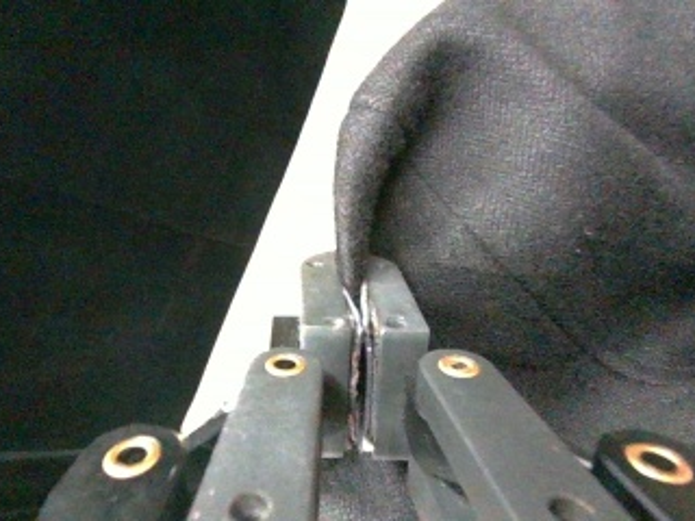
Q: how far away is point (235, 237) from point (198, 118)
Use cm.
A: 37.0 centimetres
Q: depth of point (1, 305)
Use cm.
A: 104.5 centimetres
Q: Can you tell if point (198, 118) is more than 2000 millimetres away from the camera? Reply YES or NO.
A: NO
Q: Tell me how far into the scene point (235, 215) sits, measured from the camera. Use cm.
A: 135.3 centimetres
